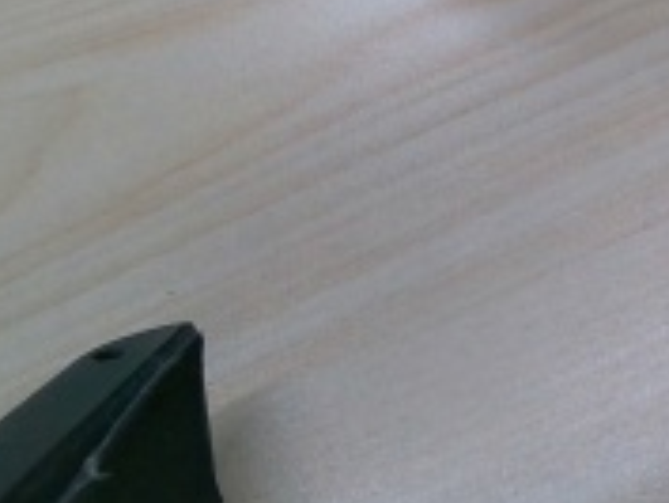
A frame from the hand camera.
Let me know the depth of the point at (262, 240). I'd estimate 121 mm.
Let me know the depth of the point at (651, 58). I'd estimate 129 mm.
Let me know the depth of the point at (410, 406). I'd estimate 105 mm.
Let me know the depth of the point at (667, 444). I'd estimate 97 mm.
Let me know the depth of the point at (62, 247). I'd estimate 125 mm.
